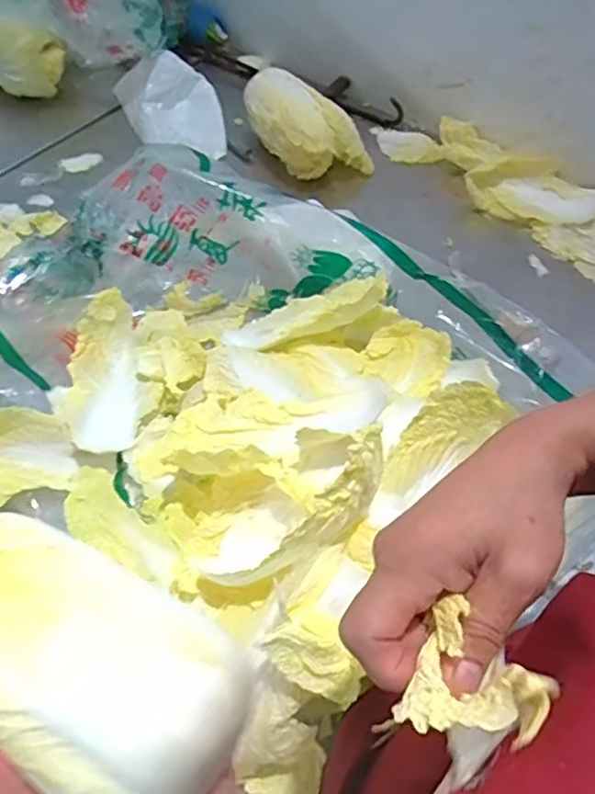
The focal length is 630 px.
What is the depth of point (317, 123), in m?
0.844
